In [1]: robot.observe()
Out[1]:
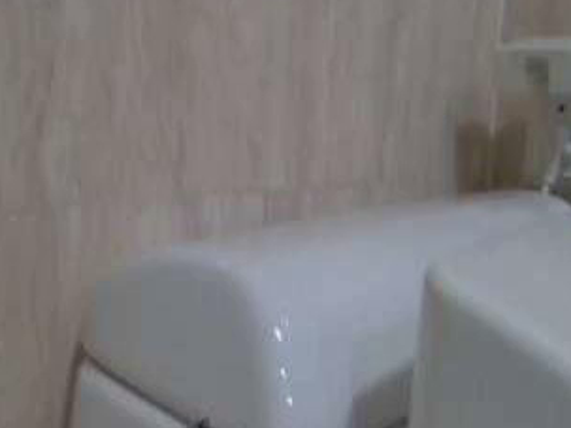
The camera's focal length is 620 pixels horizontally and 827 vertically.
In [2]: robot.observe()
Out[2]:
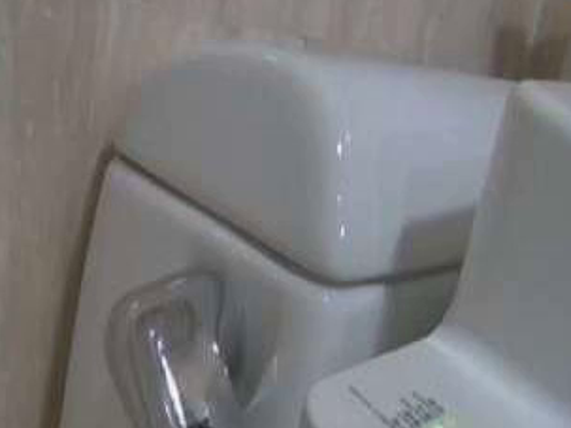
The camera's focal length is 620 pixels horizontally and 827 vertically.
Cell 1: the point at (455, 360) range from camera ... 234 millimetres
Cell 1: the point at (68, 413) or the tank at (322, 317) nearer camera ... The tank at (322, 317)
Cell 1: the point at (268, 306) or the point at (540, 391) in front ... The point at (540, 391)
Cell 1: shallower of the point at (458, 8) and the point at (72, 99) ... The point at (72, 99)
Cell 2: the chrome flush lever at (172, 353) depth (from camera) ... 233 millimetres
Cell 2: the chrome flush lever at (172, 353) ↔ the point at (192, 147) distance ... 90 millimetres
